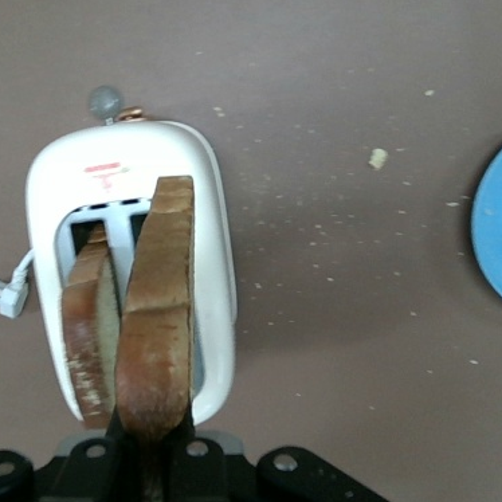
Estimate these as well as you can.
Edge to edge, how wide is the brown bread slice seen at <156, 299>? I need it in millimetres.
around 17 mm
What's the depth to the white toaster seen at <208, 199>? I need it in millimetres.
around 351 mm
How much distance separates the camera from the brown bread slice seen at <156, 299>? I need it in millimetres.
around 131 mm
